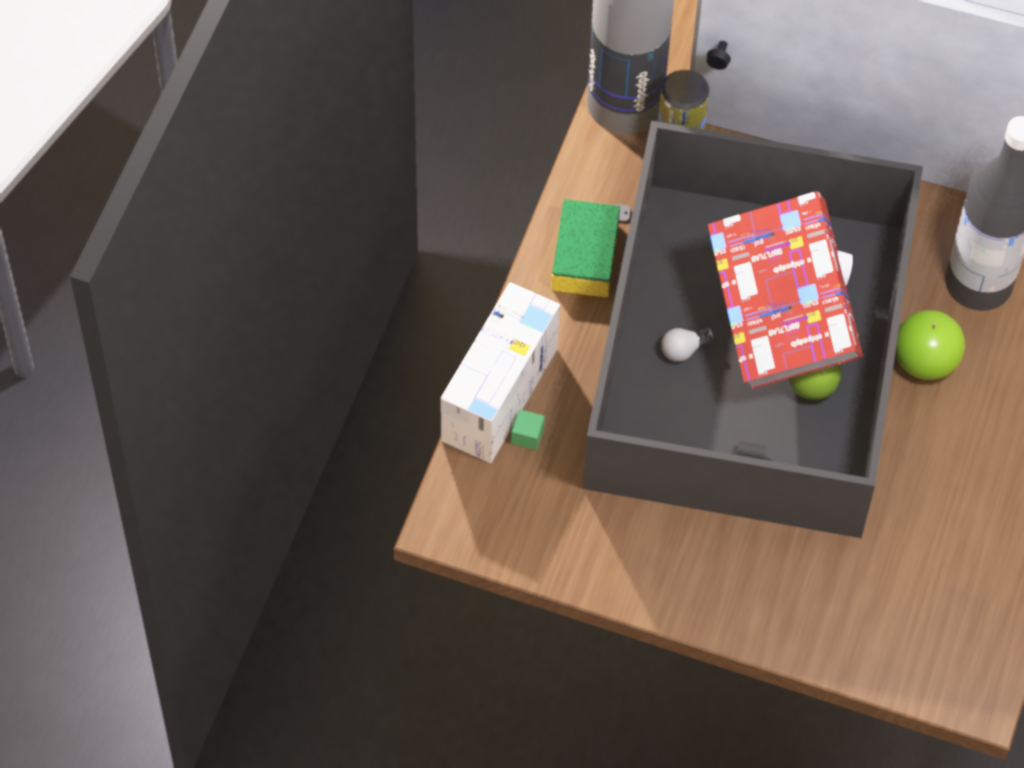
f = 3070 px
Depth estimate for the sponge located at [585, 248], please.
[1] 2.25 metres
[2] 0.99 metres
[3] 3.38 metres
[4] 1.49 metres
[3]
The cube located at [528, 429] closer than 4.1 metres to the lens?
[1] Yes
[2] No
[1]
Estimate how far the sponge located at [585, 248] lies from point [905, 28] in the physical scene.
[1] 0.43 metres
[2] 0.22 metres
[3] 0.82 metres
[1]
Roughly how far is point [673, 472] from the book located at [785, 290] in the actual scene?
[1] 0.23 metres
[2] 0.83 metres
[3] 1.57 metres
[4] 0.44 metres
[1]
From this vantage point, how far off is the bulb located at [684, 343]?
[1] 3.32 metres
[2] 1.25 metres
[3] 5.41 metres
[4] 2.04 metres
[1]
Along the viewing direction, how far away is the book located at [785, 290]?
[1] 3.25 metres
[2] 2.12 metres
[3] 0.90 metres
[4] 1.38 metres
[1]
